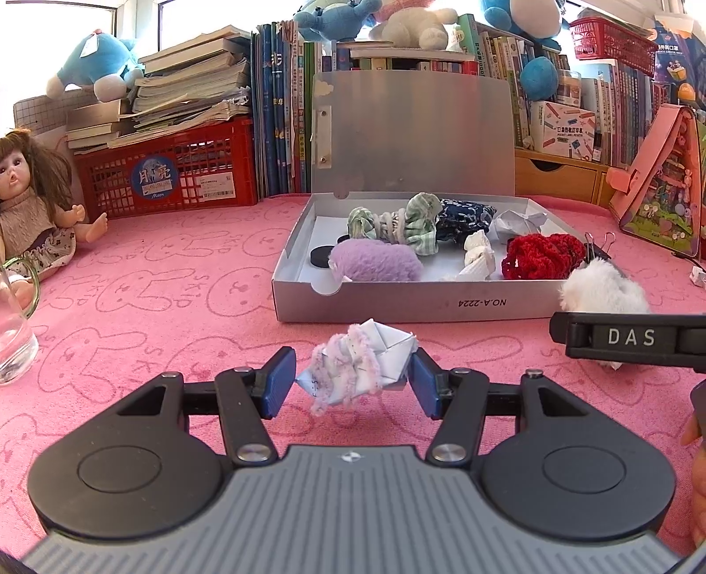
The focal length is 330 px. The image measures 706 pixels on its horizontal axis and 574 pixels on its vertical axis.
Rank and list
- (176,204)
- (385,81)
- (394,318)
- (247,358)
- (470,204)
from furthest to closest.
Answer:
(176,204) → (385,81) → (470,204) → (394,318) → (247,358)

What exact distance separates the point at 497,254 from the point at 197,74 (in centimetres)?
49.1

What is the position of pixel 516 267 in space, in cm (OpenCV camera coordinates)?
(14.3, -0.9, 26.6)

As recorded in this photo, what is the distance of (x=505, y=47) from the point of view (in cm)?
44.2

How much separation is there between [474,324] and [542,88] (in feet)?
1.525

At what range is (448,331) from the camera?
0.223 metres

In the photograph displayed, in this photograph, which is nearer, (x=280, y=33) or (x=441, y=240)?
(x=441, y=240)

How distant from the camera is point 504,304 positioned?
0.222 m

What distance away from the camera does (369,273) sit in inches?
9.40

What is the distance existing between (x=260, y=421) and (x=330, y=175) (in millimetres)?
443

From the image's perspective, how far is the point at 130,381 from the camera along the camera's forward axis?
0.578 feet

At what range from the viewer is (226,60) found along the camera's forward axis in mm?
390

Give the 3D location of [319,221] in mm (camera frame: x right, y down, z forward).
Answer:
(-41, -70, 403)

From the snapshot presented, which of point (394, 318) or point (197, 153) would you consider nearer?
point (394, 318)

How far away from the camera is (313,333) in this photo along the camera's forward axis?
0.226m

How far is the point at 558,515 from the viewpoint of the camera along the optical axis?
0.121ft

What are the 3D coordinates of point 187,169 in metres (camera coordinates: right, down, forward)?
(-0.273, -0.180, 0.478)

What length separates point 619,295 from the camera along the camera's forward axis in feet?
0.554

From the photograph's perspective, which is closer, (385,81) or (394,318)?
(394,318)

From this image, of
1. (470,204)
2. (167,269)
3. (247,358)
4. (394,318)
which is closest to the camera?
(247,358)

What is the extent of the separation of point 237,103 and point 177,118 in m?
0.111

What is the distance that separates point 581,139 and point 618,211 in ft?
0.485

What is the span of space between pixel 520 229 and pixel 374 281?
0.209 meters
